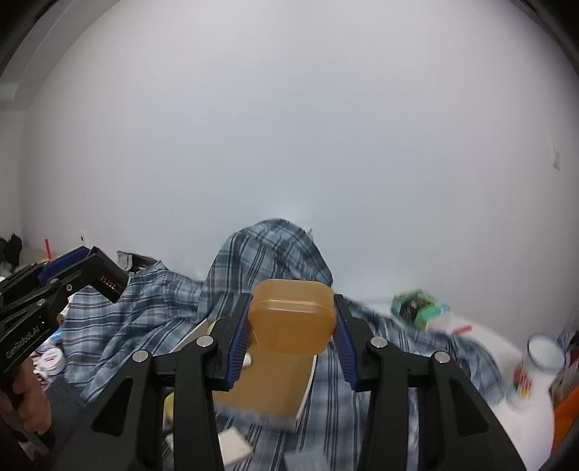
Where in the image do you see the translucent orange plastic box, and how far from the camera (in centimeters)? (291, 317), 9.7 cm
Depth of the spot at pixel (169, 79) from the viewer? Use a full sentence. The distance from the camera to the spot at pixel (169, 79) is 49.1 cm.
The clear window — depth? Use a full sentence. The camera can't see the clear window from here.
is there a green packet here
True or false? True.
